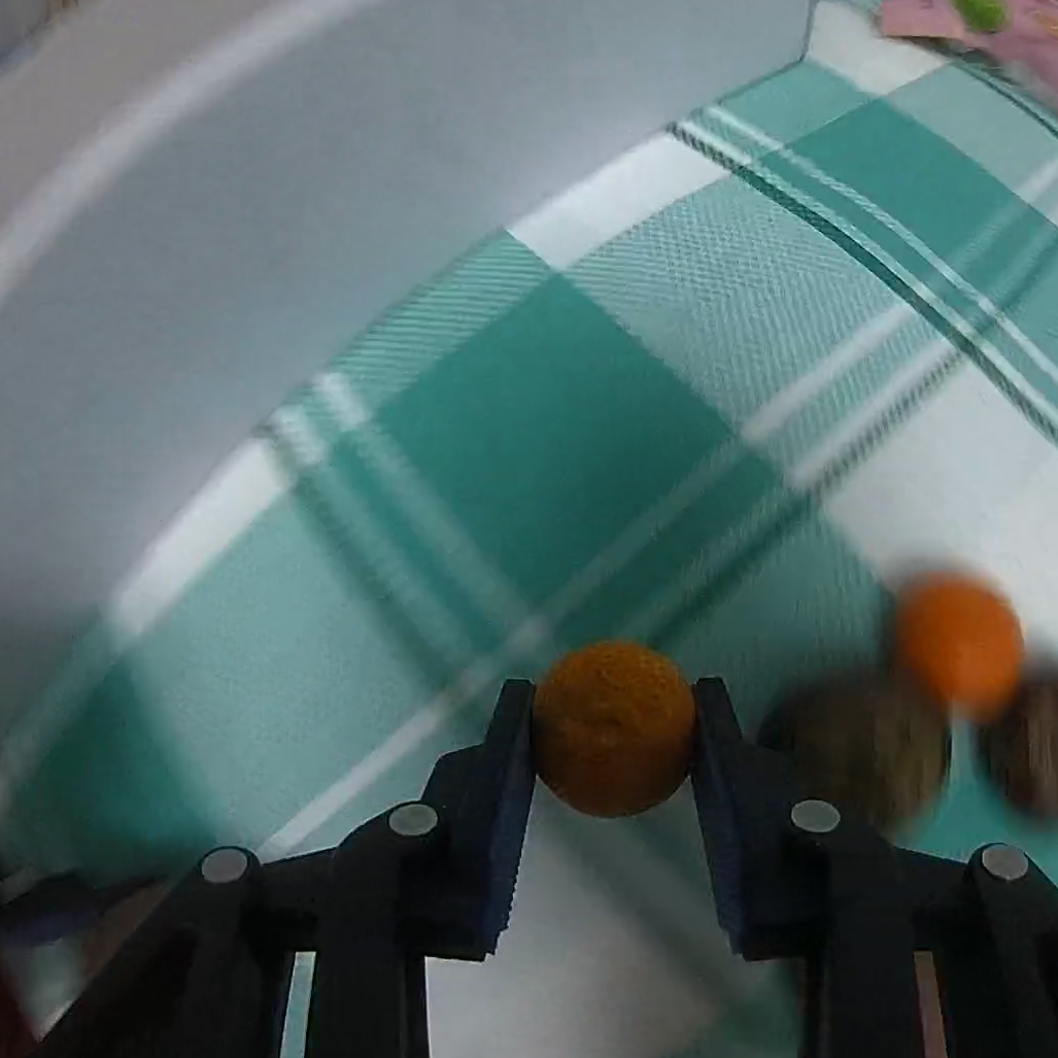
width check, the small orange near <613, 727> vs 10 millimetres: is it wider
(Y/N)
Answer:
Y
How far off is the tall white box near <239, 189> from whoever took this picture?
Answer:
10.8 centimetres
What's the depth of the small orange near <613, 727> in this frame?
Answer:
10.2 centimetres
